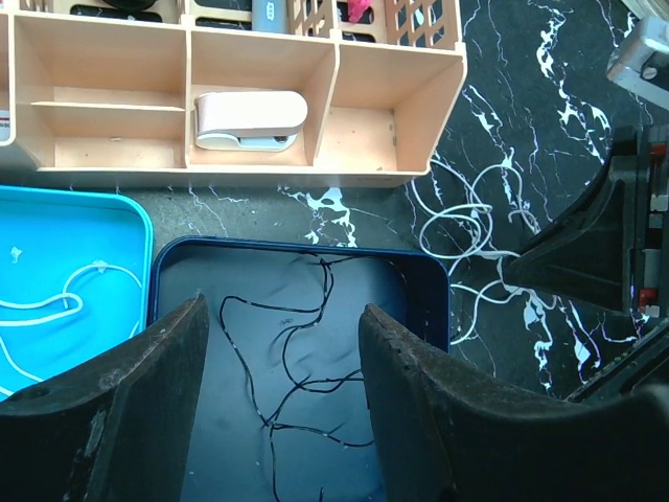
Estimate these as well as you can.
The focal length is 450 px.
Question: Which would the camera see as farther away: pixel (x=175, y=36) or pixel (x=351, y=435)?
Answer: pixel (x=351, y=435)

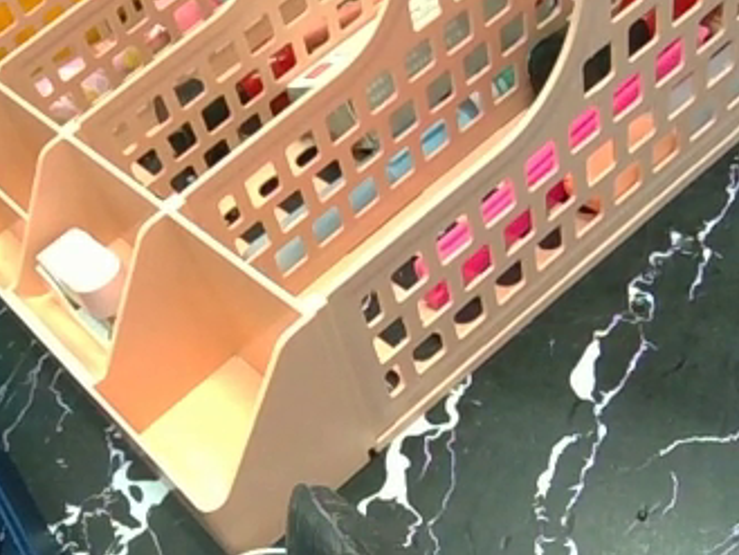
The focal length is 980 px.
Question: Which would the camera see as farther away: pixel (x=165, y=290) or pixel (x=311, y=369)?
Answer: pixel (x=165, y=290)

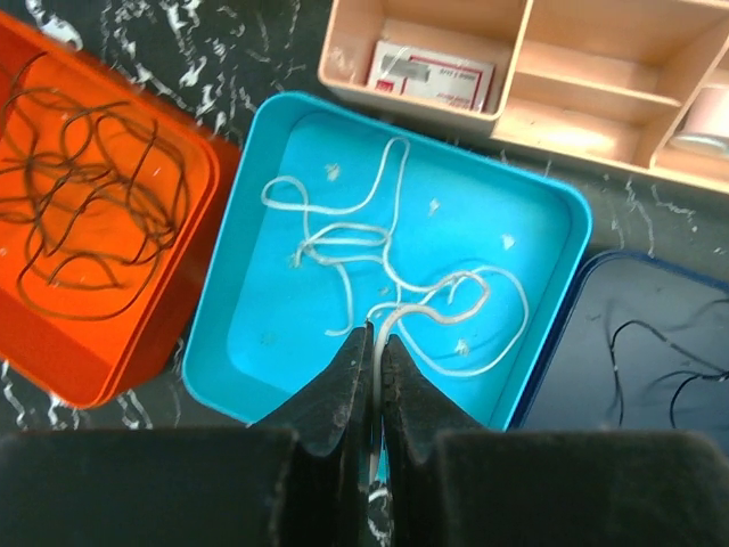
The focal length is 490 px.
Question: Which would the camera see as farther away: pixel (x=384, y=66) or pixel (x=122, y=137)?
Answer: pixel (x=122, y=137)

